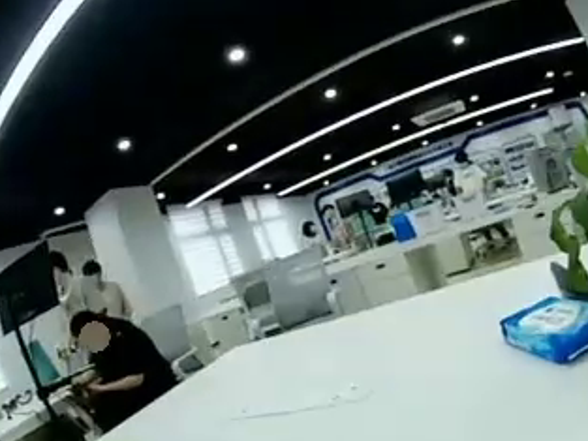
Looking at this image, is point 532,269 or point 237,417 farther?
point 532,269

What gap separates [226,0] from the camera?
2.765 metres

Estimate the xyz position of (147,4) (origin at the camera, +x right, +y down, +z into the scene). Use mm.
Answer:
(-1106, -1602, 2458)

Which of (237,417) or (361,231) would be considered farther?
(361,231)

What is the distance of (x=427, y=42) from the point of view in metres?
4.112

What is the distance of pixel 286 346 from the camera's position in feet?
3.661

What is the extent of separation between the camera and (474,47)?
14.382 feet

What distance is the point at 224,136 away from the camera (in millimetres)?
4895

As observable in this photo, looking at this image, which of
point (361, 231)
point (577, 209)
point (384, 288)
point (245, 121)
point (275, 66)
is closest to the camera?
point (577, 209)

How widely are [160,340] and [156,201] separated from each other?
9.511ft

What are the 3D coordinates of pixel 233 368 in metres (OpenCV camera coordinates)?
(-0.183, 0.421, 1.082)

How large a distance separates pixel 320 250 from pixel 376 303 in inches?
21.74

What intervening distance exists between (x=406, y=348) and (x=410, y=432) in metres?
0.313

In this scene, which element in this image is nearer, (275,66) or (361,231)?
(275,66)

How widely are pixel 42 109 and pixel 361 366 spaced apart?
3369 mm

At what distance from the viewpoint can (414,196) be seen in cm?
557.6

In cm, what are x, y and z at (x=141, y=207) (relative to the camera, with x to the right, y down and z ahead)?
(-190.5, -21.5, 471.9)

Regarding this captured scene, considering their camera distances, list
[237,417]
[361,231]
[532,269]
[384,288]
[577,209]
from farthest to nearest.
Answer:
[361,231], [384,288], [532,269], [237,417], [577,209]

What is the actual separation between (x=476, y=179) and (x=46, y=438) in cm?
545.0

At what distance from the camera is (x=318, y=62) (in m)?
3.986

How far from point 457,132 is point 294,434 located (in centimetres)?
572.6

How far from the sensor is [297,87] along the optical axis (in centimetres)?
429.8

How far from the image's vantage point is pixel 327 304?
250.9cm
